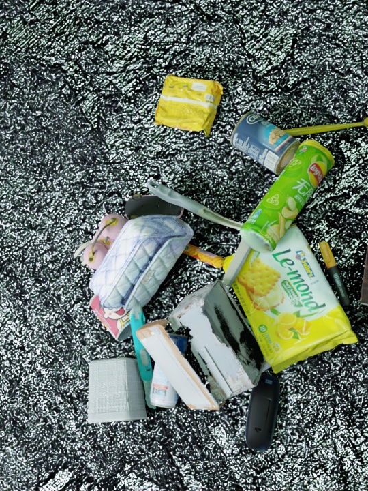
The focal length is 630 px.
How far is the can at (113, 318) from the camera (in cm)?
121.3
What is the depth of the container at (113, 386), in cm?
117.5
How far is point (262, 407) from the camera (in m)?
1.107
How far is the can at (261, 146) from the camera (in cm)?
117.6
